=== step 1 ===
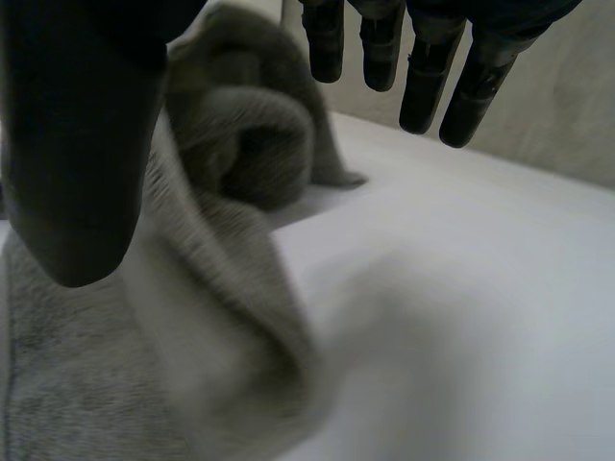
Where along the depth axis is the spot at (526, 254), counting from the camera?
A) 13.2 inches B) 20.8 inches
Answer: A)
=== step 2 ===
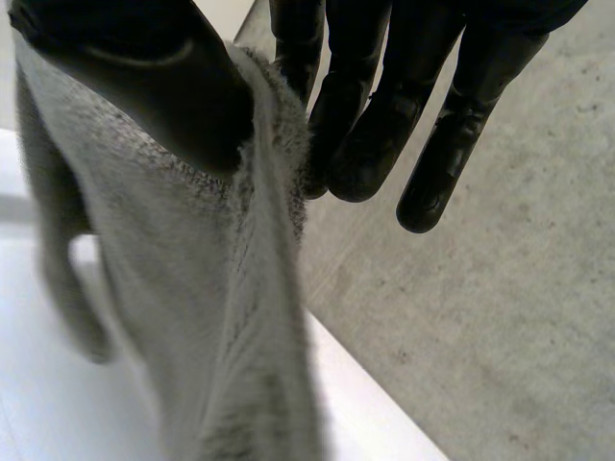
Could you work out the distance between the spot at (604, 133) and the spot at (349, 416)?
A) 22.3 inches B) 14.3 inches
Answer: A)
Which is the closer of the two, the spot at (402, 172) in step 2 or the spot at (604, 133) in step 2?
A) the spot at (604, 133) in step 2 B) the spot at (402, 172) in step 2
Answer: A)
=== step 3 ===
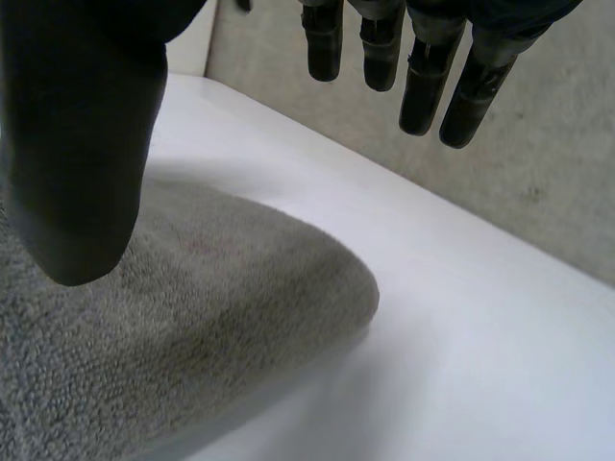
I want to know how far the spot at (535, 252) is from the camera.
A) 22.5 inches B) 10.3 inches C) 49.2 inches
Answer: A)
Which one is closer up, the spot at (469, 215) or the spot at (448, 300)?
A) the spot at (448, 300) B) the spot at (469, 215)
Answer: A)
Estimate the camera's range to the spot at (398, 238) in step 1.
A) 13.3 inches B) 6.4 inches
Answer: A)
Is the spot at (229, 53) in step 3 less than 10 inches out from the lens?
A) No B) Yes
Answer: A)
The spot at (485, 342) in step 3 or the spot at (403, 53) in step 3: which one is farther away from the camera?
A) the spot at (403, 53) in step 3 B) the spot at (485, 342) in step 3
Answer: A)
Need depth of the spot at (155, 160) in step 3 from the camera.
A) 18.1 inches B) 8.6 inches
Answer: A)
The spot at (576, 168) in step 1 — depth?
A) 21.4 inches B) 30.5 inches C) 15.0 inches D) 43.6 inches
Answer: A)
